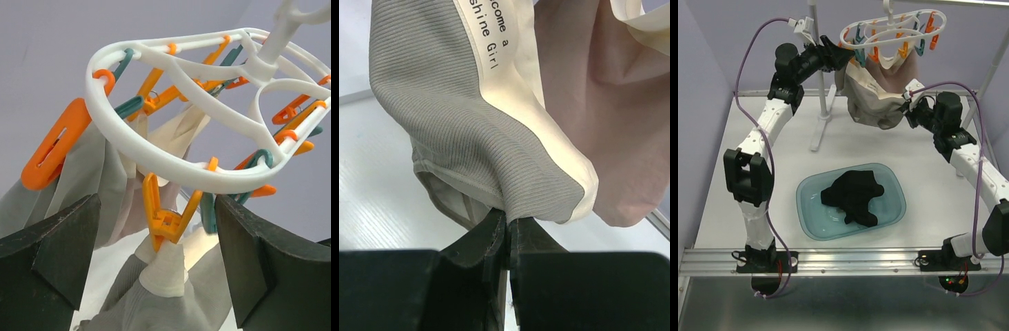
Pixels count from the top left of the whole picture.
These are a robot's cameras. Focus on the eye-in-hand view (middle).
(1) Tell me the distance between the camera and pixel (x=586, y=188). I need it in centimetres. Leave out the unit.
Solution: 15.6
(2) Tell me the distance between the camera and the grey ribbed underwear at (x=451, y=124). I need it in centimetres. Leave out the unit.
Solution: 13.3
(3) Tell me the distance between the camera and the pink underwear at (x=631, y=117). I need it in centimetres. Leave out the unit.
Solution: 22.7
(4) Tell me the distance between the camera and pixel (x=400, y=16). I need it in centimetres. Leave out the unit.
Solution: 13.0
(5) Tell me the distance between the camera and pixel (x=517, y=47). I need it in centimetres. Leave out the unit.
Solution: 15.6
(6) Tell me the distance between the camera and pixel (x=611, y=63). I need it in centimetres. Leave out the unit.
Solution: 21.0
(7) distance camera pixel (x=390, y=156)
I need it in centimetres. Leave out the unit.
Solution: 42.0
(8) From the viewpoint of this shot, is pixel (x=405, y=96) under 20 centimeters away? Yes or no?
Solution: Yes
